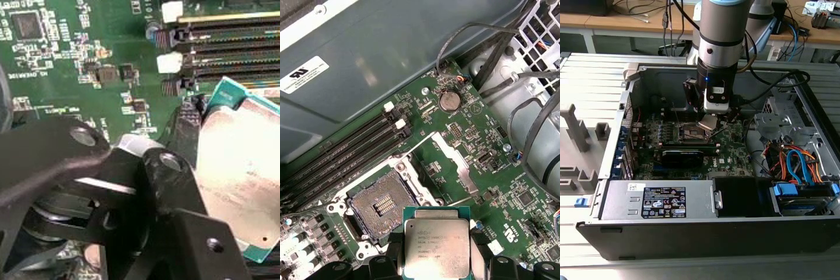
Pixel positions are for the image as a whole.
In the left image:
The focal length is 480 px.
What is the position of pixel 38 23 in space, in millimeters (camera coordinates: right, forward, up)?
(-41, 218, 48)

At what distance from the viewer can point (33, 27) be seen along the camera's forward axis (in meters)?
0.22

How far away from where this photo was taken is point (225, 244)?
0.09 m

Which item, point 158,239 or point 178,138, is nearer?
point 158,239

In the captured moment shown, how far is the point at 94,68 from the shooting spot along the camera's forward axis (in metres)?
0.22

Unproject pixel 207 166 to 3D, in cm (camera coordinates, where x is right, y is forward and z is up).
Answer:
(2.0, 14.0, -0.8)

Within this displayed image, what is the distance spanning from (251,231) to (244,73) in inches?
3.31

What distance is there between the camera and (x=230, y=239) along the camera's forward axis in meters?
0.09

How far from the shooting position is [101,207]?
0.11m

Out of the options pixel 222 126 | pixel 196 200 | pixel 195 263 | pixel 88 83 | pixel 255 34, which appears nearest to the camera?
pixel 195 263

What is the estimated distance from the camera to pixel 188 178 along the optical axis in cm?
11.4

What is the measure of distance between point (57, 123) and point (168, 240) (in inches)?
1.55

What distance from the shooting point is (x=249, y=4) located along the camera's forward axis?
0.639 ft

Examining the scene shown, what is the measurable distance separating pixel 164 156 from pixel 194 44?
0.10m

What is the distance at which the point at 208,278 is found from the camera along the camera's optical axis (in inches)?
3.04

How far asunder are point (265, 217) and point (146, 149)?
0.05 meters

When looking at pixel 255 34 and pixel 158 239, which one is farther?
pixel 255 34
